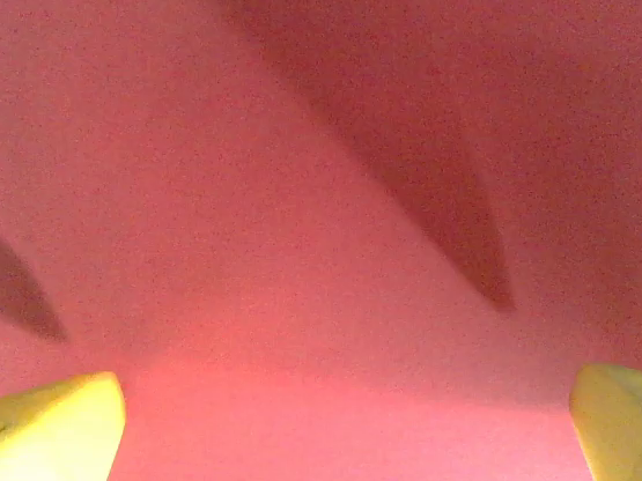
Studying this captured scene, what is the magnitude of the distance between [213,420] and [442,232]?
6.7 centimetres

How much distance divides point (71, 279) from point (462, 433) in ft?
0.30

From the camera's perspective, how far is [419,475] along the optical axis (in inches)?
4.23

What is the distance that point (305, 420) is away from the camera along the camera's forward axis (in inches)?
4.10

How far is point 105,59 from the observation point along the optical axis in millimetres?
84

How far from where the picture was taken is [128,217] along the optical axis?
9.3 cm

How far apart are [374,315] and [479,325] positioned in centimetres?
2.3

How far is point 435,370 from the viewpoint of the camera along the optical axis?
0.10 m

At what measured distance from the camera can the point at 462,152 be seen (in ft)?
0.28

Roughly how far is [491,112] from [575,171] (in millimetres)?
21

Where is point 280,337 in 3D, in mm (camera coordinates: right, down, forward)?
(-9, 21, 99)

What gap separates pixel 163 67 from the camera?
0.08 m

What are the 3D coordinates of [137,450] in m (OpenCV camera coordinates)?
(-0.043, 0.049, 0.108)

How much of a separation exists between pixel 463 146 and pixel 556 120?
0.02m

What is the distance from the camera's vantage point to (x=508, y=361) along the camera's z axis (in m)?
0.10

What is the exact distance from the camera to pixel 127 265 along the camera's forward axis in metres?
0.10

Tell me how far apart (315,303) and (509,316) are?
42 millimetres

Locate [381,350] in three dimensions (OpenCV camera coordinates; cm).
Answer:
(1.3, 2.4, 9.9)
